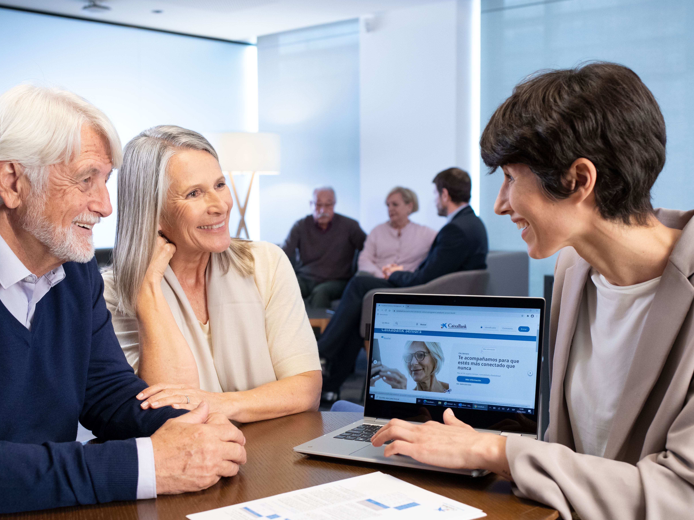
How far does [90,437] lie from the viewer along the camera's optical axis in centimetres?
350

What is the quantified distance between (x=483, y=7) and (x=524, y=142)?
230 inches

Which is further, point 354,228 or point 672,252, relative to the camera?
point 354,228

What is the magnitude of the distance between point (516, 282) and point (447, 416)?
4979mm

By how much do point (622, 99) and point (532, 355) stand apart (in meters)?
0.48

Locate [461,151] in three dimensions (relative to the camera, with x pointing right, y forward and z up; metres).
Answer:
(1.06, 6.89, 1.00)

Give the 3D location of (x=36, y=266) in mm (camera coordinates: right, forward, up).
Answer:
(-596, 1404, -12)

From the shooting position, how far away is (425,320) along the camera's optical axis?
58.4 inches

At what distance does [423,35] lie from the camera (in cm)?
697

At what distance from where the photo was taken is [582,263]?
4.95 ft

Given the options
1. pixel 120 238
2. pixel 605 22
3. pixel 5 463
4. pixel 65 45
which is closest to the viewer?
pixel 5 463

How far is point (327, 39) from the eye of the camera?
782cm

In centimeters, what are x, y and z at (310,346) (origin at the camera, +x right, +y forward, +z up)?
(-10, 191, -22)

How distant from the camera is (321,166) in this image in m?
7.88

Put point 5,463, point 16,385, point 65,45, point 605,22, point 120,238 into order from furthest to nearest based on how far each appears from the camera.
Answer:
point 65,45 → point 605,22 → point 120,238 → point 16,385 → point 5,463

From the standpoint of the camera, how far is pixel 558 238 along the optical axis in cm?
137

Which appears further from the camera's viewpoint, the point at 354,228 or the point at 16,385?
the point at 354,228

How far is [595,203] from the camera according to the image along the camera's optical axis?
4.30 ft

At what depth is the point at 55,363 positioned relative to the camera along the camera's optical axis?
1.40 meters

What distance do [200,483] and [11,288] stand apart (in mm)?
516

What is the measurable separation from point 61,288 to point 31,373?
0.61 feet

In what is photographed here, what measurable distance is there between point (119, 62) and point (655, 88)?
197 inches

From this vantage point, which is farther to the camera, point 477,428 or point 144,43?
point 144,43
